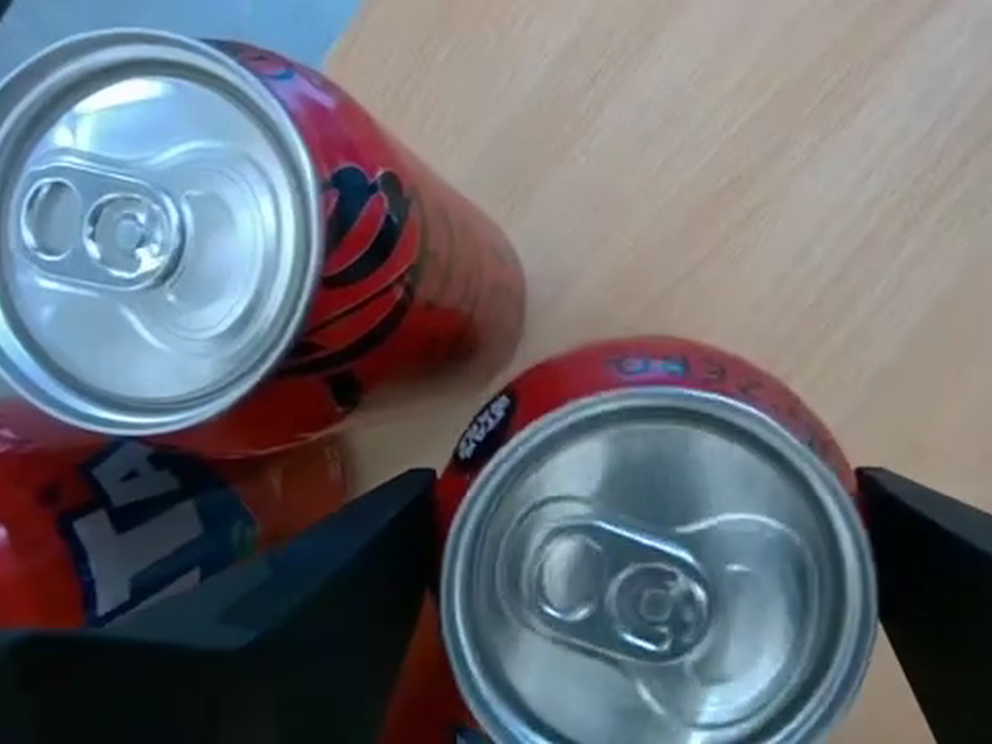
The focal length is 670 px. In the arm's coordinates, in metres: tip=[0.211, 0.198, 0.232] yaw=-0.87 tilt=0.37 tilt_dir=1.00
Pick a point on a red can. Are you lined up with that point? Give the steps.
Red can: at (652, 548)
Spot straight below the gripper: (636, 495)
Offset right in the picture ≈ 0.003 m
Offset up in the picture ≈ -0.003 m
Picture right, in the arm's axes = (cos(yaw), sin(yaw)) = (cos(-0.87), sin(-0.87)) = (0.645, -0.764)
Picture up, in the arm's axes = (-sin(yaw), cos(yaw)) = (0.764, 0.645)
Move = offset right × picture right + offset up × picture up = 0.003 × (0.645, -0.764) + (-0.003) × (0.764, 0.645) = (0.000, -0.004) m
Goal = tip + move = (0.211, 0.198) + (0.000, -0.004) = (0.211, 0.194) m
Length of the move = √(0.000² + (-0.004)²) = 0.004 m
Lined up (within 0.02 m)? 0.004 < 0.02, so yes
